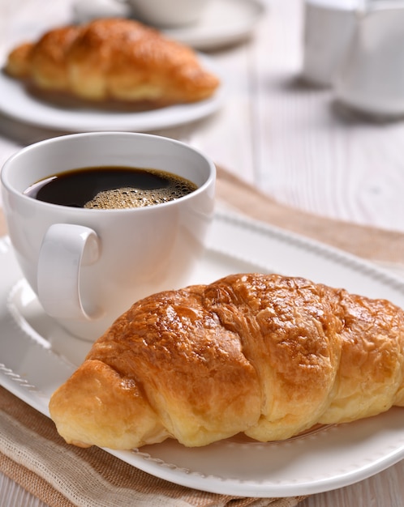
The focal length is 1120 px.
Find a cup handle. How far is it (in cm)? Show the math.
Location: (65, 270)
Edges: (60, 317), (70, 223)
Span in pixels = √((70 - 60)² + (317 - 223)²) = 95 px
Actual span ≈ 3.6 cm
Depth = focal length × actual span / span in pixels = 1120 × 3.6 / 95 = 42.4 cm
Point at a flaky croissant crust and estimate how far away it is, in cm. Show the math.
Location: (112, 64)
Edges: (10, 54), (217, 78)
Span in pixels = √((217 - 10)² + (78 - 54)²) = 208 px
Actual span ≈ 14.2 cm
Depth = focal length × actual span / span in pixels = 1120 × 14.2 / 208 = 76.5 cm
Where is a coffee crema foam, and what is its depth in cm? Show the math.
Location: (139, 196)
Edges: (84, 204), (195, 188)
Span in pixels = √((195 - 84)² + (204 - 188)²) = 112 px
Actual span ≈ 4.6 cm
Depth = focal length × actual span / span in pixels = 1120 × 4.6 / 112 = 46.0 cm
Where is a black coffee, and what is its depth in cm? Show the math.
Location: (110, 188)
Edges: (26, 189), (195, 186)
Span in pixels = √((195 - 26)² + (189 - 186)²) = 169 px
Actual span ≈ 7.0 cm
Depth = focal length × actual span / span in pixels = 1120 × 7.0 / 169 = 46.4 cm
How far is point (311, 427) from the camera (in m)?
0.412
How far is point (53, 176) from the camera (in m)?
0.469
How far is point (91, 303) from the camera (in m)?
0.449
